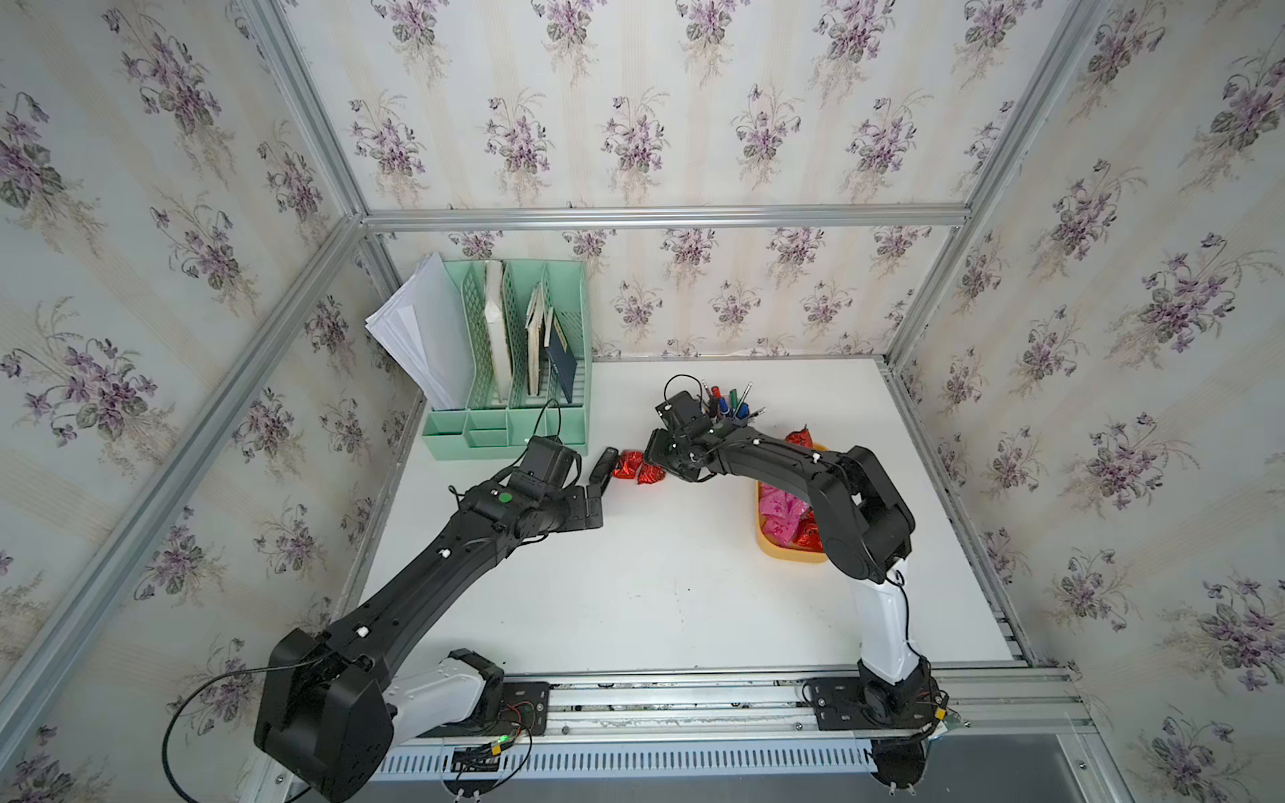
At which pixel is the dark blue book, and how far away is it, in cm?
(561, 356), 111.5 cm
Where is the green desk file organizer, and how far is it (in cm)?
(527, 329), 99.9 cm
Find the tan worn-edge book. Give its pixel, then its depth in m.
(533, 324), 1.000 m
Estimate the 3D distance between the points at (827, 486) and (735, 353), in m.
0.771
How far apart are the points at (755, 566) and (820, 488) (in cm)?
42.8
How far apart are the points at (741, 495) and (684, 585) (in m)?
0.233
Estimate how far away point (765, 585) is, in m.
0.869
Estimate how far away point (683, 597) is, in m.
0.854
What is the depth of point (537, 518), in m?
0.593
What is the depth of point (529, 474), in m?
0.624
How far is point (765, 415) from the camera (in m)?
0.932
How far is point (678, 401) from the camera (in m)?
0.788
